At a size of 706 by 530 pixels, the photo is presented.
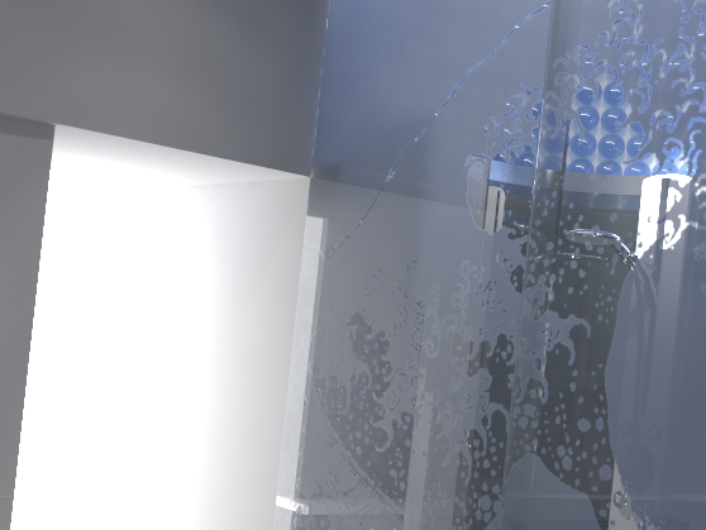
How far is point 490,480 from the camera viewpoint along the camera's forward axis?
3058 mm

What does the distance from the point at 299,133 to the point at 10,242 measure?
43.4 inches

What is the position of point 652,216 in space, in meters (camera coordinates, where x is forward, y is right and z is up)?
(2.74, 0.71, 0.11)

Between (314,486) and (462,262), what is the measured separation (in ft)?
3.06

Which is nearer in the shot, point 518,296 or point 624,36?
point 624,36

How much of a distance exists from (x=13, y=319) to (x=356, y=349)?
106cm

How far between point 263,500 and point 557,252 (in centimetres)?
151

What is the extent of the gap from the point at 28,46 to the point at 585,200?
5.27 feet

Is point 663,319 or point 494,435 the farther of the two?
point 494,435

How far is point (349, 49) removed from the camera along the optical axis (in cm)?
376

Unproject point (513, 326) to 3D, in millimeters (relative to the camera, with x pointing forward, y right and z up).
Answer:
(3064, 429, -168)

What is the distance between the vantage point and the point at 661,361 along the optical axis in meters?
2.67

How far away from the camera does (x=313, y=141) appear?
3.88 meters

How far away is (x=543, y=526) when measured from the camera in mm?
2871

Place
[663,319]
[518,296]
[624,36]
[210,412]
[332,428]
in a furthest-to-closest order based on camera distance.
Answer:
[210,412], [332,428], [518,296], [624,36], [663,319]

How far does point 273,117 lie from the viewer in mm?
3763

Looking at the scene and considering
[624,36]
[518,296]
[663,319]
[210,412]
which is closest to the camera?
[663,319]

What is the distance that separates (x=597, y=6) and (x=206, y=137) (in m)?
1.29

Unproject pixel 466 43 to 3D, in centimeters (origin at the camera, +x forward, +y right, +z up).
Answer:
(333, 33, 65)

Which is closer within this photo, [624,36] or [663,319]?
[663,319]

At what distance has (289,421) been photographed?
12.4 ft

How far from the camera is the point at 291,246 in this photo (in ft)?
12.9

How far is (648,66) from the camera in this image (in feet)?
9.20
